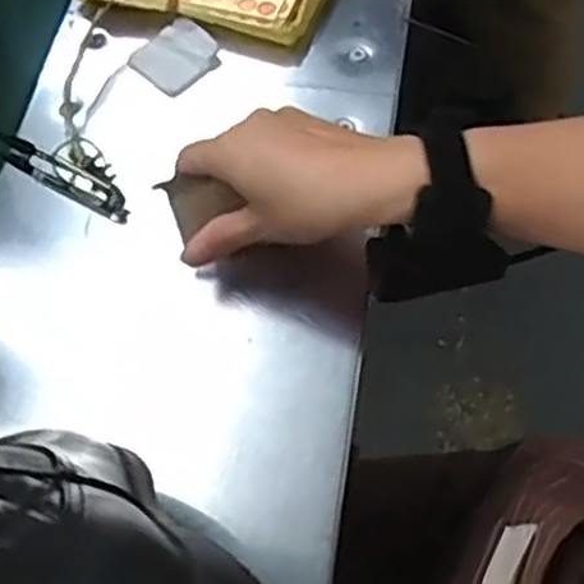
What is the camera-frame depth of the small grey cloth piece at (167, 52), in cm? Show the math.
Edges: (147, 81), (208, 32)
True span parallel to the image plane ≈ 5.2 cm
Span in the image = √((208 − 147)² + (81 − 32)²) = 78 px
Focal length ≈ 860 px
Depth = focal length × true span ÷ span in the image = 860 × 5.2 ÷ 78 = 57.3 cm
